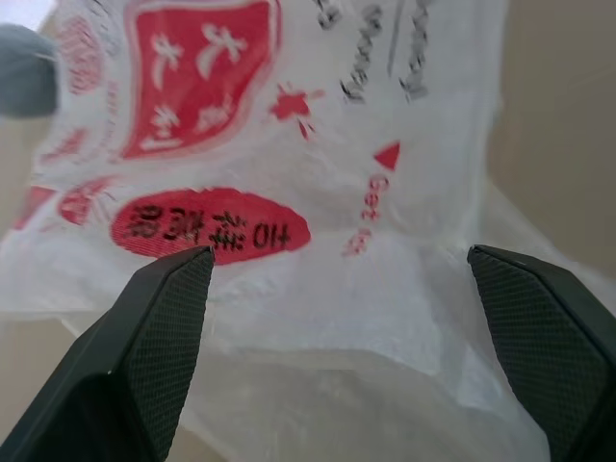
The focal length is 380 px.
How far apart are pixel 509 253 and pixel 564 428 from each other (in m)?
0.038

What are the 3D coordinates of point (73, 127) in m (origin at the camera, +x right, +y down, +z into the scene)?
(-0.140, -0.061, 0.227)

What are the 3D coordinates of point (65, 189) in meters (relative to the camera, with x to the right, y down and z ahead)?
(-0.115, -0.019, 0.181)

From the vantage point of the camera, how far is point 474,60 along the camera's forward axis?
124mm

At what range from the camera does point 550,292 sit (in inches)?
2.76

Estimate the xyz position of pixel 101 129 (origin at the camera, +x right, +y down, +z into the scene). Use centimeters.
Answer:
(-11.5, -5.6, 21.2)

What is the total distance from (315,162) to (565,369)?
96mm

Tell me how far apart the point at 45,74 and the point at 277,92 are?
10.27 inches

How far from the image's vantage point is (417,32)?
135mm

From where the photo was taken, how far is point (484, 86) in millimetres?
120

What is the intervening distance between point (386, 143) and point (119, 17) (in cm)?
17.9

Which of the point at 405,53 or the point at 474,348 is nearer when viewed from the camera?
the point at 474,348

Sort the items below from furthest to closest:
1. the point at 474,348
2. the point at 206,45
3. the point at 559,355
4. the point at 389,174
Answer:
the point at 206,45 > the point at 389,174 > the point at 474,348 > the point at 559,355

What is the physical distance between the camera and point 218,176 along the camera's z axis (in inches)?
6.14

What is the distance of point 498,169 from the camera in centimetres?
11.0

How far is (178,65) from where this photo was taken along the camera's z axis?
0.194m

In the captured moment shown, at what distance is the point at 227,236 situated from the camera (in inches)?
5.15

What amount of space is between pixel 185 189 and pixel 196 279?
0.229 ft

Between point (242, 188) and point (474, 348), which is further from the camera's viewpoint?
point (242, 188)

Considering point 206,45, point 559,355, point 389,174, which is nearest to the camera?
point 559,355

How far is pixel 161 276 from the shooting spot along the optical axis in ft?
0.244

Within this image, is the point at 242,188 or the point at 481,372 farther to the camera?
the point at 242,188

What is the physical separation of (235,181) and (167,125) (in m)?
0.070
